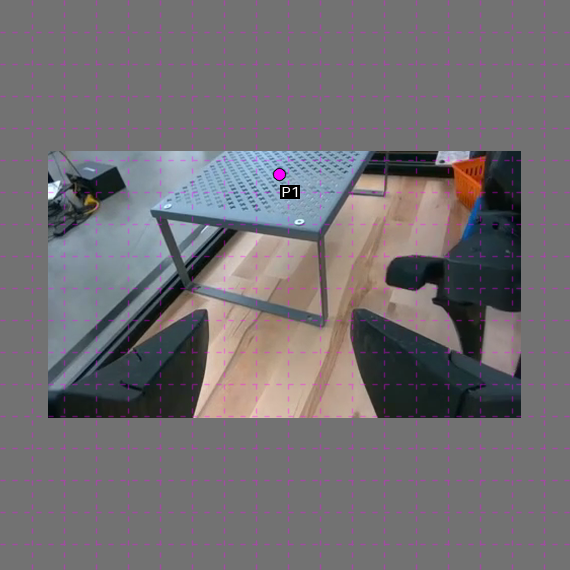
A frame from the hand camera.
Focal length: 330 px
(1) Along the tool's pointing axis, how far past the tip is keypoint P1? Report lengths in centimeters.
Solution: 32.0 centimetres
